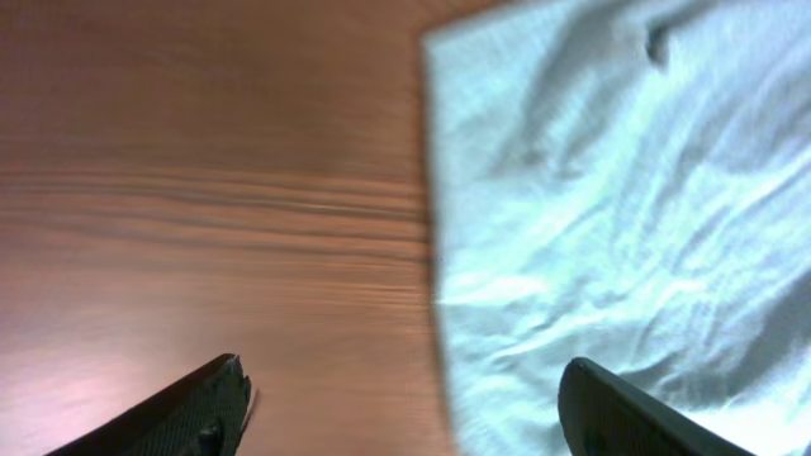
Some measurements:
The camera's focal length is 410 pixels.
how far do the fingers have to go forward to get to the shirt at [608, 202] 11.0 centimetres
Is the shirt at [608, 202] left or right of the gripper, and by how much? right 9.7 centimetres
